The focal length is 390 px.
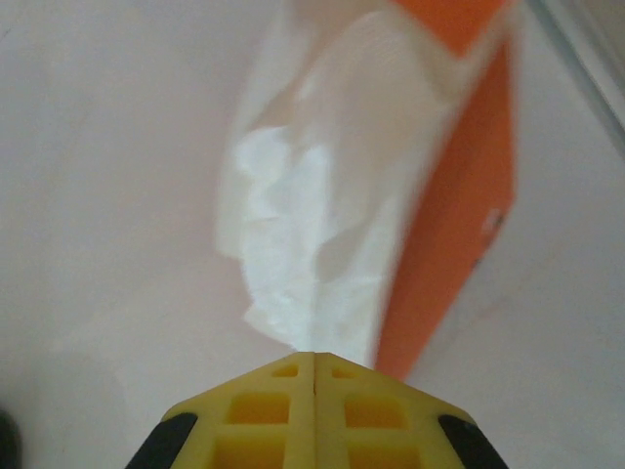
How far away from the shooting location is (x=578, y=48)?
19.5cm

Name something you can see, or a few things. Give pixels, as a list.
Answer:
- coffee filter (312,195)

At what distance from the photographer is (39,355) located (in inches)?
8.85

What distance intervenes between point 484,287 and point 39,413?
0.259m

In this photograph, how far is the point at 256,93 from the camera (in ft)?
0.706

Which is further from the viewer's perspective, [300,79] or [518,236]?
[300,79]

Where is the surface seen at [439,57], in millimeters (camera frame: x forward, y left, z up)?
(202, -68, 94)

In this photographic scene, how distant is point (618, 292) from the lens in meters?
0.181

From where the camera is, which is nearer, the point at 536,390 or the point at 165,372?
the point at 536,390

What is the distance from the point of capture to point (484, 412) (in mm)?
186

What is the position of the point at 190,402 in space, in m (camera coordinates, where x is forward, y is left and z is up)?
(0.067, 0.021, -0.030)

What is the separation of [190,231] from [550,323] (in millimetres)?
191

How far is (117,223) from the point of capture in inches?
8.79

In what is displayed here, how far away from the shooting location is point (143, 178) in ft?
0.730

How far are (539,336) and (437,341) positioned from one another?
0.159 feet

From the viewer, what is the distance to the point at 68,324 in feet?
0.734

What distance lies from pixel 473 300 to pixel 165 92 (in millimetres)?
205
